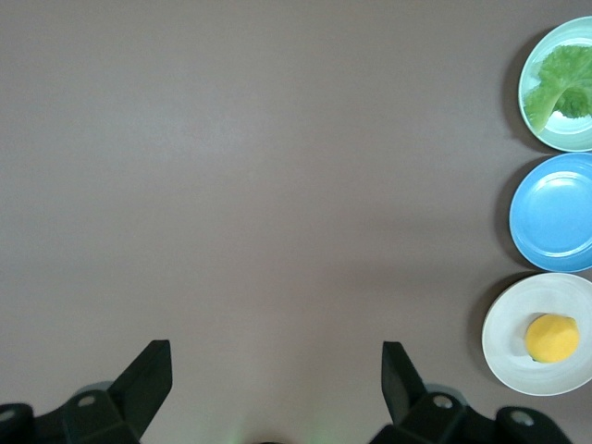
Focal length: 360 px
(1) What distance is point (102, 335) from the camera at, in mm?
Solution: ~659 mm
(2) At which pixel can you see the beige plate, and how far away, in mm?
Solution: (508, 345), 636 mm
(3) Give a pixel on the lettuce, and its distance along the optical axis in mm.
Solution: (563, 82), 551 mm
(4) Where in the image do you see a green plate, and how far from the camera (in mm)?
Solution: (555, 141), 571 mm
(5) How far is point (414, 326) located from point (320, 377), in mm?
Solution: ~197 mm
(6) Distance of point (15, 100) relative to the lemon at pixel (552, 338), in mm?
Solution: ~977 mm
